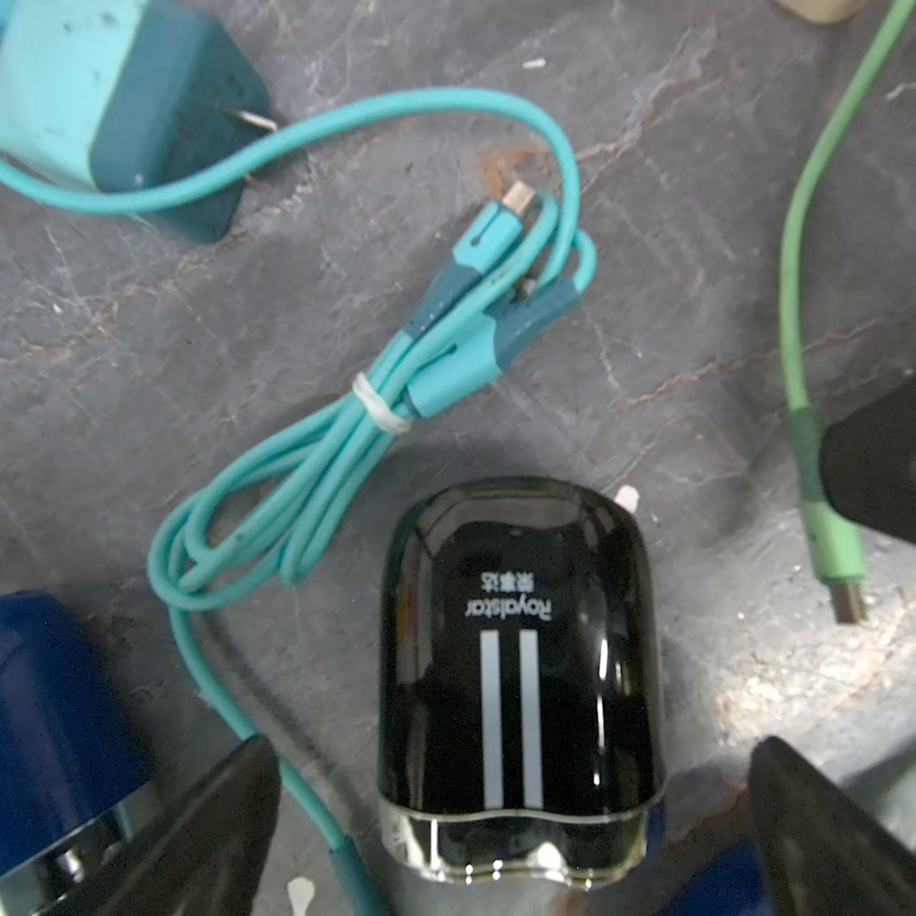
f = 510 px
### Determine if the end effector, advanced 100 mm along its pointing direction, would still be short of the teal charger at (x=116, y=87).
No

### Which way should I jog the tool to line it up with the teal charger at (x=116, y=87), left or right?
Left

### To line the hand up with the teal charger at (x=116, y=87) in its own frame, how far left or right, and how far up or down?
Left by 83 mm; up by 105 mm

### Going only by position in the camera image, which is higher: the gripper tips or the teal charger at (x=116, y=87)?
The teal charger at (x=116, y=87)

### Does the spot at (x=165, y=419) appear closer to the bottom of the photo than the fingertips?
No

